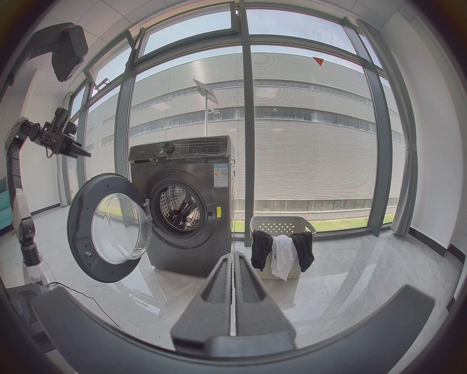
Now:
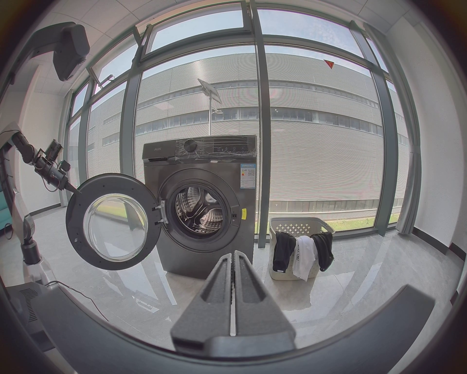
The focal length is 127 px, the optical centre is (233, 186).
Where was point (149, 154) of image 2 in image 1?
[134, 156]
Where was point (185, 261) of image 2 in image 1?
[169, 257]
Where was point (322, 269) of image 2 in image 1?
[302, 270]
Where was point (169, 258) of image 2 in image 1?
[157, 254]
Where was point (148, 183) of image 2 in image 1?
[135, 183]
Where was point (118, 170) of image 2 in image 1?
[114, 170]
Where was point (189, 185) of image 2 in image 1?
[169, 184]
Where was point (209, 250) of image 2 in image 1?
[189, 247]
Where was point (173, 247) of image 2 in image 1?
[158, 243]
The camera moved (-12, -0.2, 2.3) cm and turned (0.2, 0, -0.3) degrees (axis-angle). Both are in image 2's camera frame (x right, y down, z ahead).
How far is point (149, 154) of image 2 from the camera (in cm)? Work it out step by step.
Match in image 1: (134, 156)
Lens distortion: too large to triangulate
Depth ≈ 57.3 cm
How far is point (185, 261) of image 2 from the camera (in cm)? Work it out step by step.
Match in image 1: (169, 257)
Lens distortion: too large to triangulate
Depth ≈ 66.7 cm
